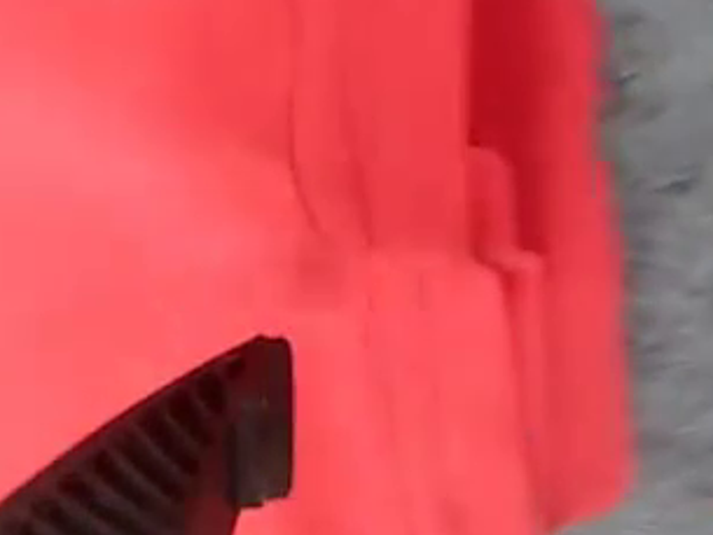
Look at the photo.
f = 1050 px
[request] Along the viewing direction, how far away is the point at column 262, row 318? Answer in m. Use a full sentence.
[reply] The distance between the camera and the point at column 262, row 318 comes out to 0.148 metres.
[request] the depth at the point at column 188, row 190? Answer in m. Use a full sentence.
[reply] The estimated depth of the point at column 188, row 190 from the camera is 0.141 metres.
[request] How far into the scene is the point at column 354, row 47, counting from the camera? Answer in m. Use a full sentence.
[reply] The estimated depth of the point at column 354, row 47 from the camera is 0.135 metres.
